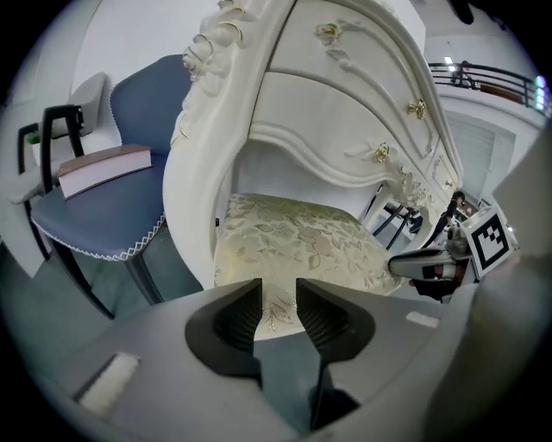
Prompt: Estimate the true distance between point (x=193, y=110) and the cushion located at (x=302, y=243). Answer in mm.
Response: Roughly 170 mm in a straight line.

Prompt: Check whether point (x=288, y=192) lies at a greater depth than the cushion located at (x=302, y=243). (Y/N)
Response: Y.

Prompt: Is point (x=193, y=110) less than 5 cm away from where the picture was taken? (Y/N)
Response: N.

